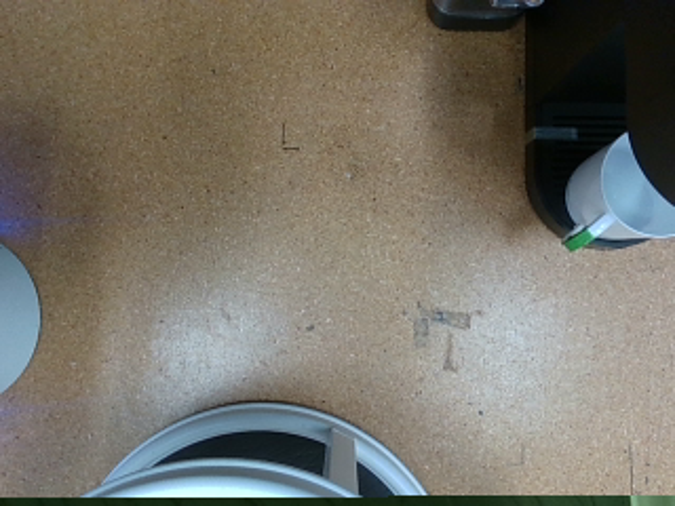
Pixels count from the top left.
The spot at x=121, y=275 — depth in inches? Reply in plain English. 20.5 in, roughly.
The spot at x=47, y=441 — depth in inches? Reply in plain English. 20.3 in, roughly.
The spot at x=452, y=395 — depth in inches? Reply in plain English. 20.2 in, roughly.
